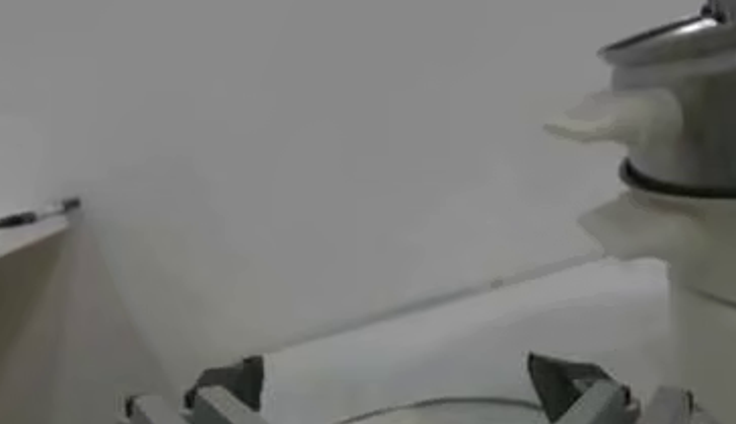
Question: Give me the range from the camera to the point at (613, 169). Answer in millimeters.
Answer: 688 millimeters

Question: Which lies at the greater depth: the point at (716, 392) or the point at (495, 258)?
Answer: The point at (495, 258)

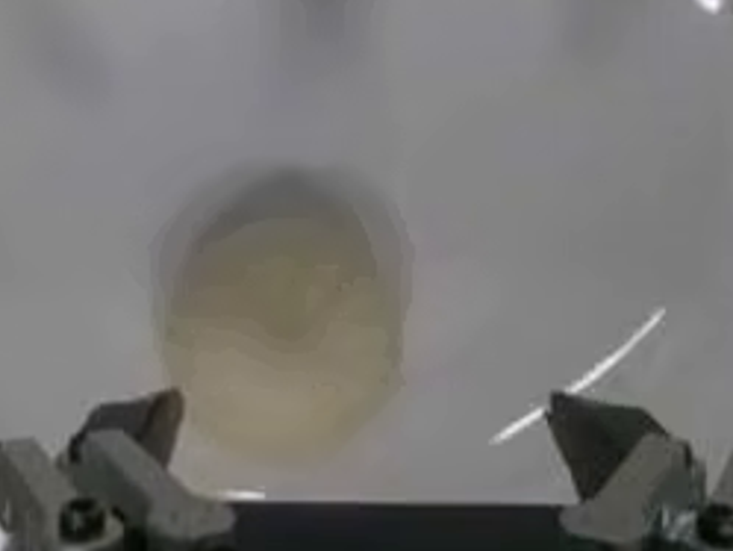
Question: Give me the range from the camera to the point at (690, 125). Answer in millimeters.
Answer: 364 millimeters

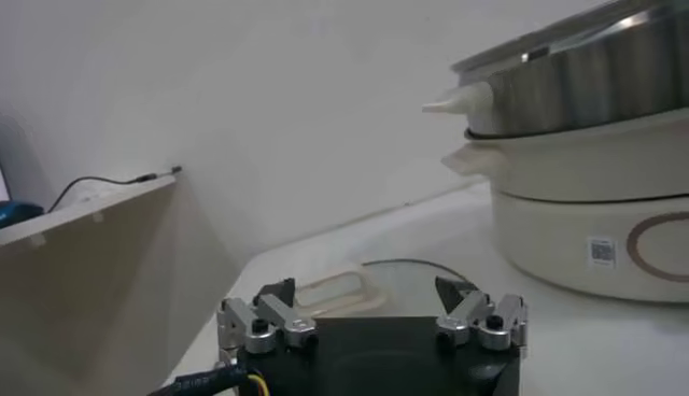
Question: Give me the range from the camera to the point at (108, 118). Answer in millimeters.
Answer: 685 millimeters

